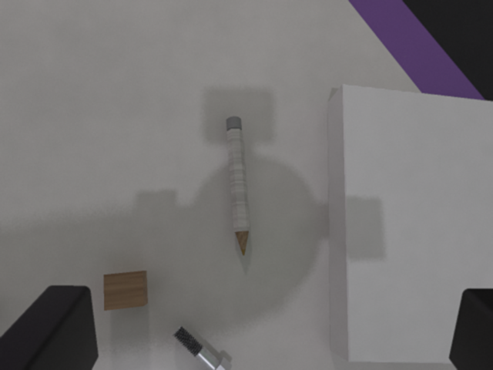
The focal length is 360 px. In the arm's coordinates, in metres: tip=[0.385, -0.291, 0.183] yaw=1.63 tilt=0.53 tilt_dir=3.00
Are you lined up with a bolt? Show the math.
Bolt: pixel (200, 351)
Where the gripper would land: (230, 293)
Error right in the image ≈ -0.018 m
Error up in the image ≈ -0.030 m
Image right, in the arm's axes = (cos(yaw), sin(yaw)) = (cos(1.63), sin(1.63)) = (-0.059, 0.998)
Image up, in the arm's axes = (-sin(yaw), cos(yaw)) = (-0.998, -0.059)
Move = error right · image right + error up · image up = -0.018 · (-0.059, 0.998) + (-0.030) · (-0.998, -0.059) = (0.031, -0.016) m
Goal = tip + move = (0.385, -0.291) + (0.031, -0.016) = (0.416, -0.307) m
Distance to move = √(0.031² + (-0.016)²) = 0.035 m
Lined up (within 0.02 m)? 0.035 ≥ 0.02, so no
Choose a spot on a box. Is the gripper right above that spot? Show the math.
Box: pixel (406, 220)
Where the gripper would land: (230, 293)
Error right in the image ≈ 0.104 m
Error up in the image ≈ 0.045 m
Image right, in the arm's axes = (cos(yaw), sin(yaw)) = (cos(1.63), sin(1.63)) = (-0.059, 0.998)
Image up, in the arm's axes = (-sin(yaw), cos(yaw)) = (-0.998, -0.059)
Move = error right · image right + error up · image up = 0.104 · (-0.059, 0.998) + 0.045 · (-0.998, -0.059) = (-0.051, 0.101) m
Goal = tip + move = (0.385, -0.291) + (-0.051, 0.101) = (0.334, -0.190) m
Distance to move = √((-0.051)² + 0.101²) = 0.113 m
Lined up (within 0.02 m)? 0.113 ≥ 0.02, so no
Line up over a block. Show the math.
Block: pixel (125, 290)
Where the gripper would land: (230, 293)
Error right in the image ≈ -0.061 m
Error up in the image ≈ 0.003 m
Image right, in the arm's axes = (cos(yaw), sin(yaw)) = (cos(1.63), sin(1.63)) = (-0.059, 0.998)
Image up, in the arm's axes = (-sin(yaw), cos(yaw)) = (-0.998, -0.059)
Move = error right · image right + error up · image up = -0.061 · (-0.059, 0.998) + 0.003 · (-0.998, -0.059) = (0.001, -0.061) m
Goal = tip + move = (0.385, -0.291) + (0.001, -0.061) = (0.386, -0.352) m
Distance to move = √(0.001² + (-0.061)²) = 0.061 m
Lined up already (within 0.02 m)? 0.061 ≥ 0.02, so no
